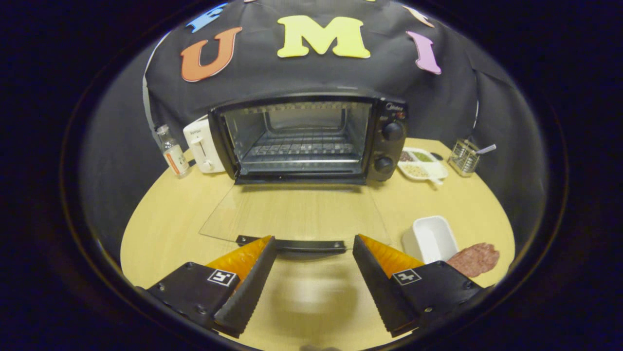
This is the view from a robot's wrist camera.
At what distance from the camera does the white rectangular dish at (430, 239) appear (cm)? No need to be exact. ~19cm
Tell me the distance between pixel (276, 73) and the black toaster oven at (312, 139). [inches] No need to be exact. ~14in
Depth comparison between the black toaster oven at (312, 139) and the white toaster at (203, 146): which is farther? The black toaster oven
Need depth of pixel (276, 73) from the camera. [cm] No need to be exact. ~44cm
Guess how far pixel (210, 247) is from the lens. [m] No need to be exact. ~0.20m
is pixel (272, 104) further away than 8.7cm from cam Yes
